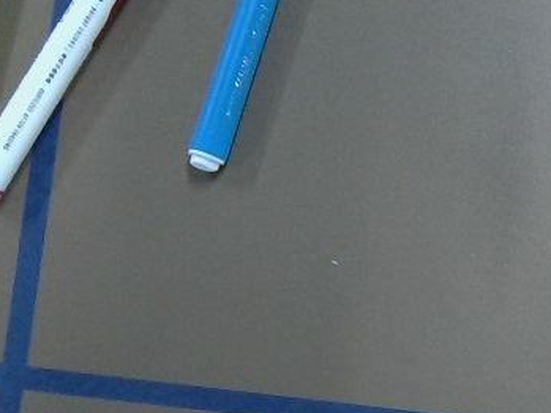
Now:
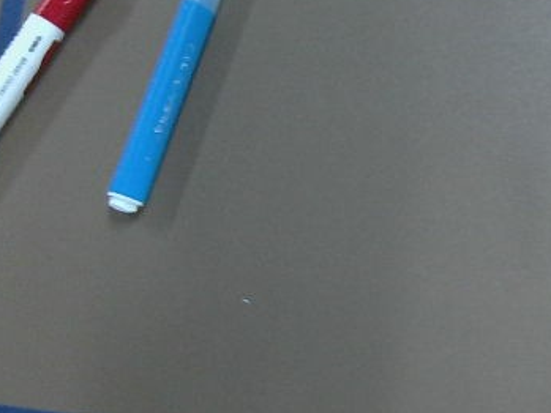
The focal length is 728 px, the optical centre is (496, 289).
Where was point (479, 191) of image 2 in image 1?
out of view
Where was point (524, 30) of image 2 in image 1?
out of view
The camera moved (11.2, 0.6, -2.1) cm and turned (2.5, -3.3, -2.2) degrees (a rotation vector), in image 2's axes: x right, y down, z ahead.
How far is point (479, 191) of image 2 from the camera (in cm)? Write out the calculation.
Match in image 1: out of view, so can't triangulate
Estimated depth ≈ 35.0 cm
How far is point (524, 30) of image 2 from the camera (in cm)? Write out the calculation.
Match in image 1: out of view, so can't triangulate
Estimated depth ≈ 35.8 cm
